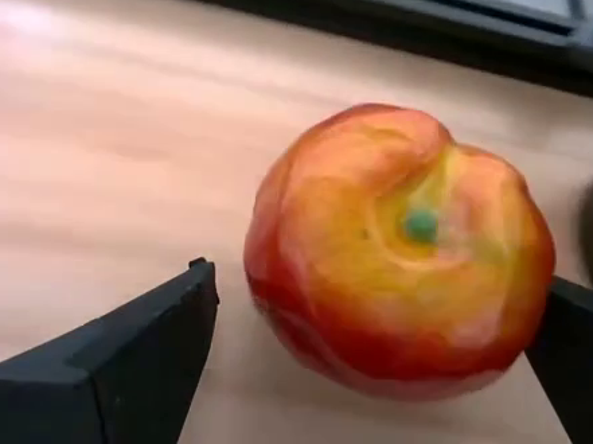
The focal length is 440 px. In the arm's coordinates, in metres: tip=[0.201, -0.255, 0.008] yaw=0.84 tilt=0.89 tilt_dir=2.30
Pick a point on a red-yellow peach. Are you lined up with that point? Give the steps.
Red-yellow peach: at (401, 248)
Going straight down, the gripper lands at: (371, 279)
Offset right in the image ≈ -0.003 m
Offset up in the image ≈ -0.008 m, after correcting for the viewing angle (in raw pixels, the point is above the landing spot)
Image right, in the arm's axes = (cos(yaw), sin(yaw)) = (cos(0.84), sin(0.84)) = (0.667, 0.745)
Image up, in the arm's axes = (-sin(yaw), cos(yaw)) = (-0.745, 0.667)
Move = offset right · image right + offset up · image up = -0.003 · (0.667, 0.745) + (-0.008) · (-0.745, 0.667) = (0.004, -0.008) m
New position = tip + move = (0.201, -0.255) + (0.004, -0.008) = (0.205, -0.263) m
Length of the move = √(0.004² + (-0.008)²) = 0.009 m
Lined up (within 0.02 m)? 0.009 < 0.02, so yes
